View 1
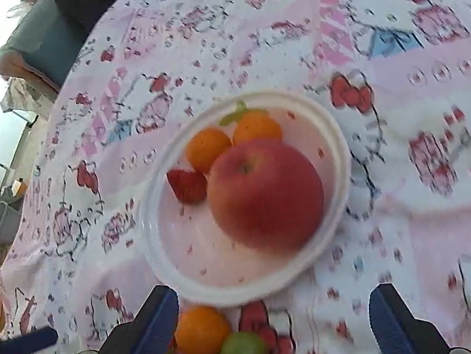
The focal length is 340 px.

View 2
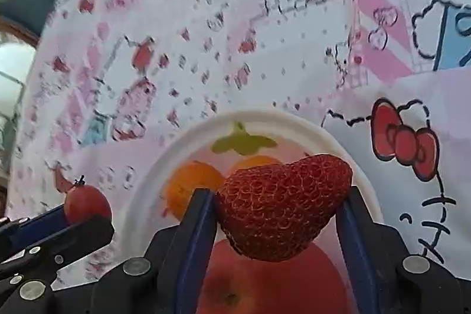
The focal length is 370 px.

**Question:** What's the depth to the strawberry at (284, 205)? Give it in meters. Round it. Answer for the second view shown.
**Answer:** About 0.11 meters

